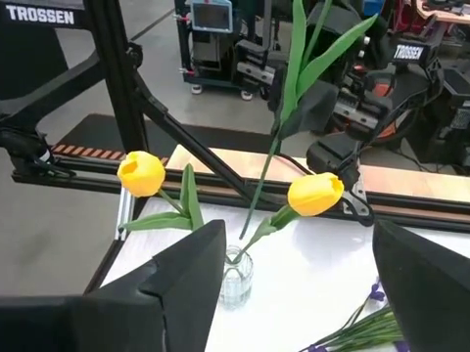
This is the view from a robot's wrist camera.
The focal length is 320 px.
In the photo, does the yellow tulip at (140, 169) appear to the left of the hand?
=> Yes
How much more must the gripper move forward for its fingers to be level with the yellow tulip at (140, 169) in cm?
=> About 13 centimetres
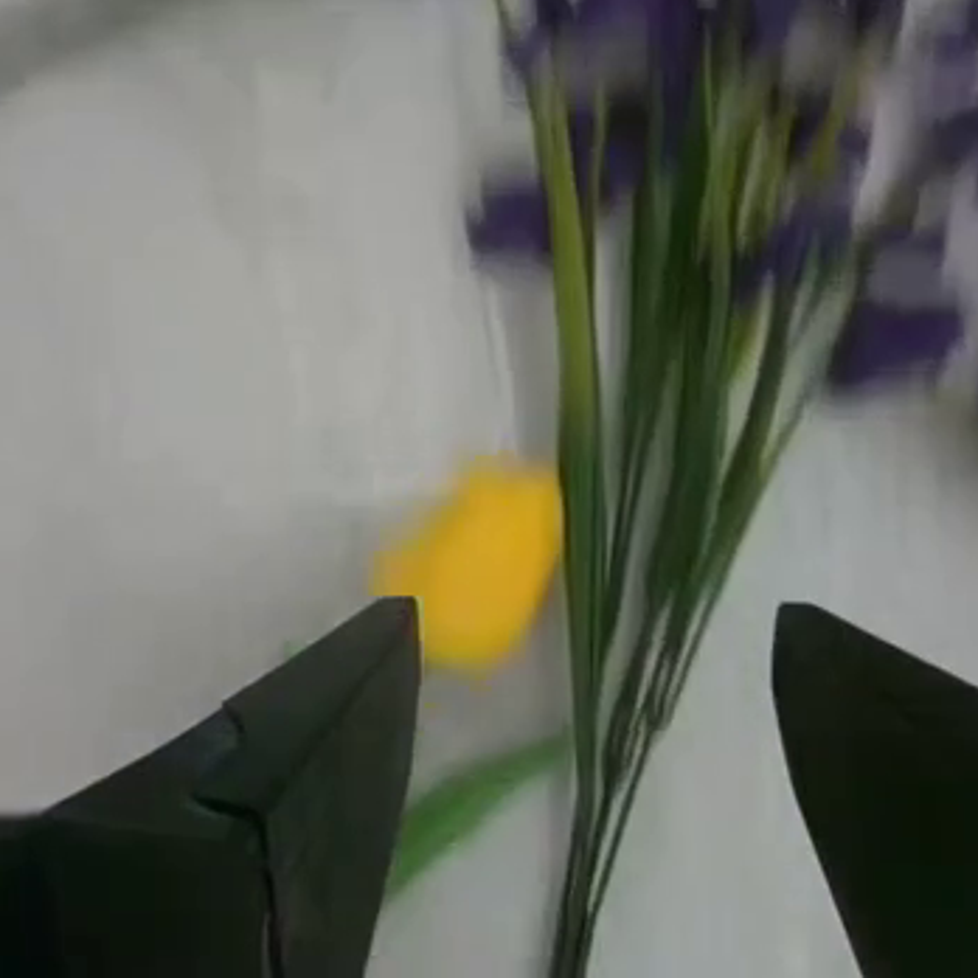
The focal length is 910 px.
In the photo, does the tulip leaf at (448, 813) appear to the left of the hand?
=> Yes
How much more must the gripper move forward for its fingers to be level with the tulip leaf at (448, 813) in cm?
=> About 6 centimetres
